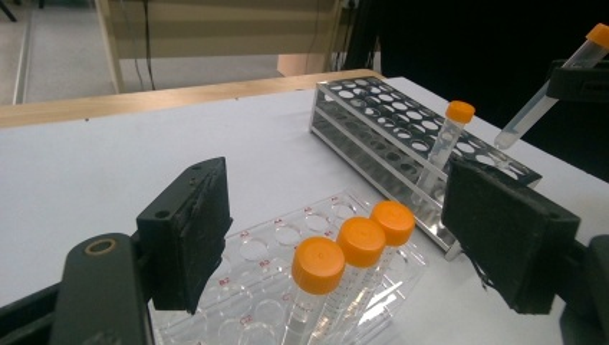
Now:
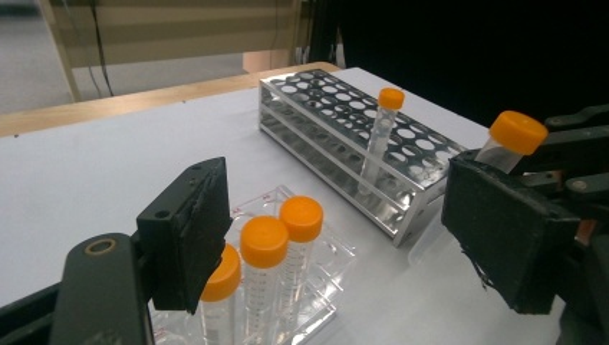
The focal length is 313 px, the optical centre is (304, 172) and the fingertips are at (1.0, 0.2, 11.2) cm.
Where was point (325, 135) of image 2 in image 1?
[379, 142]
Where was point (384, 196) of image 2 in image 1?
[440, 207]
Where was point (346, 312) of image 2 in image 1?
[402, 321]
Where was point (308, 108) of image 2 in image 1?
[365, 114]
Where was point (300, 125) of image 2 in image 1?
[354, 130]
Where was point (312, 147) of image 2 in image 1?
[366, 153]
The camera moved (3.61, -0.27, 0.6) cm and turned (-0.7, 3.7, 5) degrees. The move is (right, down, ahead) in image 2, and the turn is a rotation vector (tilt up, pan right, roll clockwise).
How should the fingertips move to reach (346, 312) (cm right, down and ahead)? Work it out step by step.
Same point in image 1: (402, 321)
Lens distortion: small
Without the rotation = (402, 321) rotated by (0.7, -3.7, -5) degrees = (392, 306)
Disparity in x = 392 - 346 = 46 px
Pixels from centre = 392 - 304 = 88 px
Depth = (focal length × move right - pixels from centre × move ahead) / disparity = (313 × 3.61 - 88 × 0.6) / 46 = (1129.93 - 52.8) / 46 = 1077.13 / 46 = 23.4 cm
Right of the camera = (x - centre x) × depth / focal length = (346 - 304) × 23.4 / 313 = 3.1 cm
Down from the camera = (y - centre y) × depth / focal length = (312 - 172) × 23.4 / 313 = 10.5 cm
Offset = (right, down, depth) - fingertips = (3.1, 10.5, 23.4) - (1.0, 0.2, 11.2) = (2.1, 10.3, 12.2) cm
Would closing now pinch that exact spot? no
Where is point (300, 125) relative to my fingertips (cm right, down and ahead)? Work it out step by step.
Same point in image 1: (354, 130)
Lens distortion: small
Without the rotation = (354, 130) rotated by (0.7, -3.7, -5) degrees = (330, 123)
Disparity in x = 330 - 300 = 30 px
Pixels from centre = 330 - 304 = 26 px
Depth = (focal length × move right - pixels from centre × move ahead) / disparity = (313 × 3.61 - 26 × 0.6) / 30 = (1129.93 - 15.6) / 30 = 1114.33 / 30 = 37.1 cm
Right of the camera = (x - centre x) × depth / focal length = (300 - 304) × 37.1 / 313 = -0.5 cm
Down from the camera = (y - centre y) × depth / focal length = (125 - 172) × 37.1 / 313 = -5.6 cm
Offset = (right, down, depth) - fingertips = (-0.5, -5.6, 37.1) - (1.0, 0.2, 11.2) = (-1.5, -5.8, 25.9) cm
Would closing now pinch that exact spot? no
